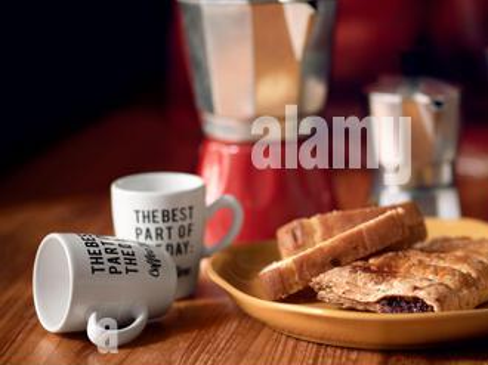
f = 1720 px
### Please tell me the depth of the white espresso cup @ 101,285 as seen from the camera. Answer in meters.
0.91 m.

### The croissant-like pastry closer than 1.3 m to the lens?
Yes.

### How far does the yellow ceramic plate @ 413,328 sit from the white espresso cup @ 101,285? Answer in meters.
0.17 m.

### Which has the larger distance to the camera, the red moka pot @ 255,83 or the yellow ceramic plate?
The red moka pot.

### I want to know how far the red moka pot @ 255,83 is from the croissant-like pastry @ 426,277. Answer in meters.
0.23 m.

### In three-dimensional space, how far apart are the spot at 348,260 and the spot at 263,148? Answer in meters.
0.17 m.

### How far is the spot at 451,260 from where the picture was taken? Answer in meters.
0.93 m.

